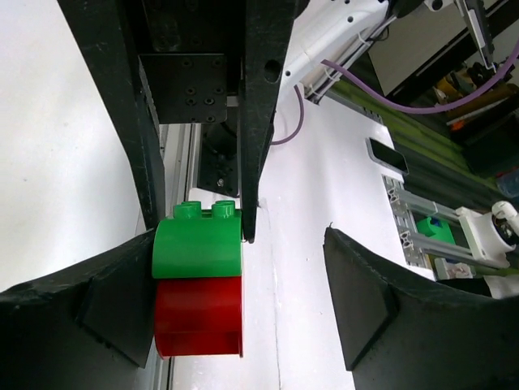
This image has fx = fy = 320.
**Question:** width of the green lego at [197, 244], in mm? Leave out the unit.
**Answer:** 31

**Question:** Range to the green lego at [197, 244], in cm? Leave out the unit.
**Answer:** 11.4

